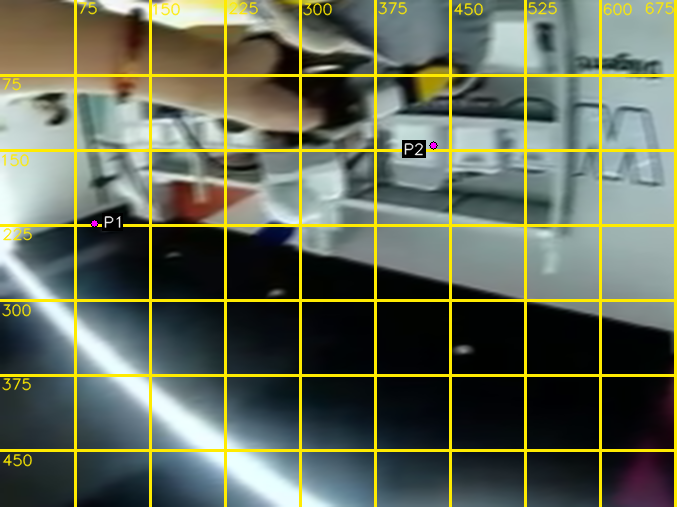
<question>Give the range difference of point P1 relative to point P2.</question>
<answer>Point P1 sits 9.6 ft further back.</answer>
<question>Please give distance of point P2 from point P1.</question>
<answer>Approximately 15.7 ft.</answer>
